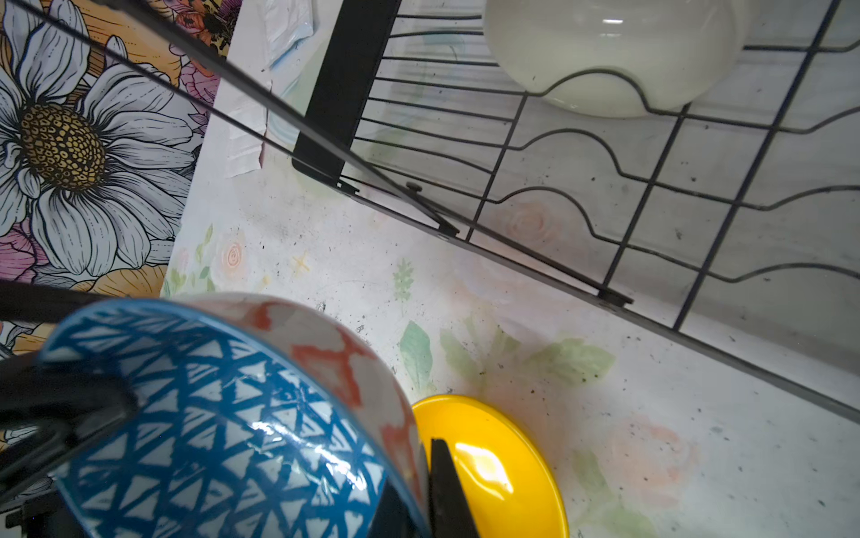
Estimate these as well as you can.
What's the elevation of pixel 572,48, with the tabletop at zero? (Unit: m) 0.039
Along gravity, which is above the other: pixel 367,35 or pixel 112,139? pixel 112,139
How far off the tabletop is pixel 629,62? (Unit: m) 0.033
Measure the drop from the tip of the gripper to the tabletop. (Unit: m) 0.139
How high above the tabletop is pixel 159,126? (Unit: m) 0.035
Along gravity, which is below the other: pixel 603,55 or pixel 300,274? pixel 300,274
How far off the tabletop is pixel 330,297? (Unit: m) 0.000
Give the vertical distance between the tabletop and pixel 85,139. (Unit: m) 0.107
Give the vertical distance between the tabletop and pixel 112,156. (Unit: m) 0.078
